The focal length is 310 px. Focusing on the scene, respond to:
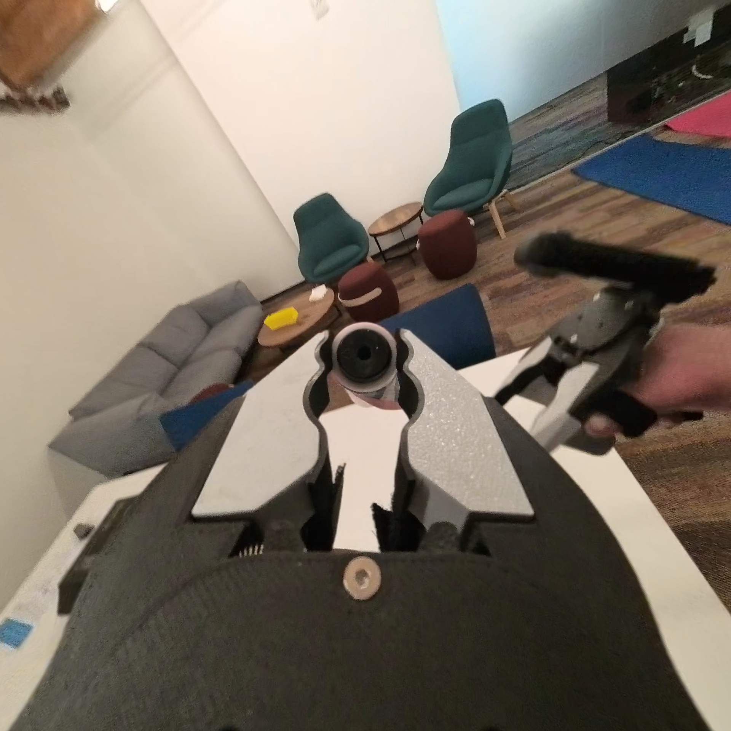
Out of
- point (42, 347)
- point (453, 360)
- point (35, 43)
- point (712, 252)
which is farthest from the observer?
point (35, 43)

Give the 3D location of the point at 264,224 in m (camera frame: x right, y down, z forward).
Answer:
(-1.248, -1.753, 3.801)

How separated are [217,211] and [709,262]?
4402mm

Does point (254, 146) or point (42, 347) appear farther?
point (254, 146)

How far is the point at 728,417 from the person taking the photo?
1.090 metres

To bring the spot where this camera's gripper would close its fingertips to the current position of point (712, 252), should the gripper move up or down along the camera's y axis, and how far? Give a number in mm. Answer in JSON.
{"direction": "up", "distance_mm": 577}

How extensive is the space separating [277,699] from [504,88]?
393.8 centimetres

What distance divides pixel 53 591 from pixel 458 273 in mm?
2803

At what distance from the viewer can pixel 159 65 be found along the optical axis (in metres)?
2.892

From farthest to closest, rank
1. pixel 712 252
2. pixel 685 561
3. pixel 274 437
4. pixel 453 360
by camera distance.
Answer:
pixel 712 252 > pixel 453 360 > pixel 685 561 > pixel 274 437

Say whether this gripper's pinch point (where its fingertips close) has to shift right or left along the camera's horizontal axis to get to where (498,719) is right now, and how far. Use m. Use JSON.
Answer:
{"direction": "right", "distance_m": 0.016}

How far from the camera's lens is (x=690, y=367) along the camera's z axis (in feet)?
0.717

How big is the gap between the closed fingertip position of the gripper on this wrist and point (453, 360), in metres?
0.839

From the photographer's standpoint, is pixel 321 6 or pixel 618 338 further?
pixel 321 6

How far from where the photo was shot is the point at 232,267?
4242 mm

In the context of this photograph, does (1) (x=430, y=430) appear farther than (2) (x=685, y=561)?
No

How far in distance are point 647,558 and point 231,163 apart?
430.7cm

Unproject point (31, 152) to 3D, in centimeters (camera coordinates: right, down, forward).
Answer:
(-308.8, -196.3, 283.1)

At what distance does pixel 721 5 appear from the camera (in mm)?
2486

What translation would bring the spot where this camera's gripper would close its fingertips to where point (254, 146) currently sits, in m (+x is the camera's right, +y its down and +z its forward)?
(-1.119, -2.197, 2.939)

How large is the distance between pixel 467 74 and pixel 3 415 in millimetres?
4490

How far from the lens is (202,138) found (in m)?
3.254

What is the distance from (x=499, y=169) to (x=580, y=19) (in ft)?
4.382

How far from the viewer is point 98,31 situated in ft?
9.032

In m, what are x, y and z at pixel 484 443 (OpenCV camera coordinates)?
(0.030, 0.020, 0.078)

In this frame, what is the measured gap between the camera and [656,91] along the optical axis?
2.877 meters

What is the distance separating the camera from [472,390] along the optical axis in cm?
9.6
